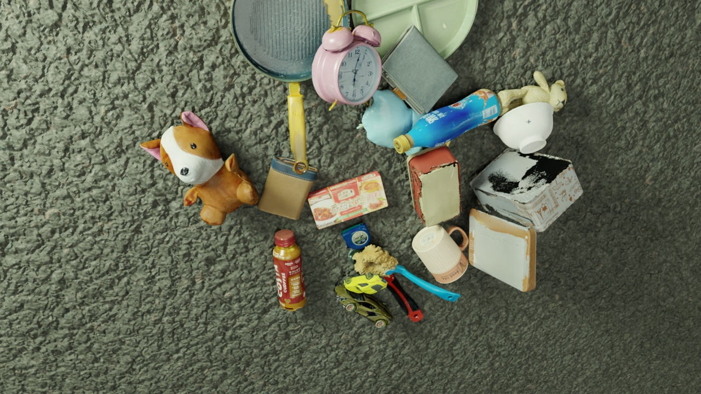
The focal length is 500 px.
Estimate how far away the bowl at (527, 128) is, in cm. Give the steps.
Edge pixels: (493, 128), (552, 128)
Real size ≈ 11.6 cm
Size in the image = 552 - 493 = 59 px
Distance = focal length × real size / size in the image = 500 × 11.6 / 59 = 98.3 cm
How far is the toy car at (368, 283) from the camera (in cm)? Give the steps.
Edge pixels: (343, 283), (387, 283)
Real size ≈ 9.3 cm
Size in the image = 387 - 343 = 44 px
Distance = focal length × real size / size in the image = 500 × 9.3 / 44 = 105.7 cm
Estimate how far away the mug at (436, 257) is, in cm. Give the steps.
Edge pixels: (440, 225), (440, 283)
Real size ≈ 12.6 cm
Size in the image = 283 - 225 = 58 px
Distance = focal length × real size / size in the image = 500 × 12.6 / 58 = 108.6 cm
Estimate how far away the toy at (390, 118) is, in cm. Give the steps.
Edge pixels: (402, 99), (370, 141)
Real size ≈ 9.9 cm
Size in the image = √((402 - 370)² + (141 - 99)²) = 53 px
Distance = focal length × real size / size in the image = 500 × 9.9 / 53 = 93.4 cm
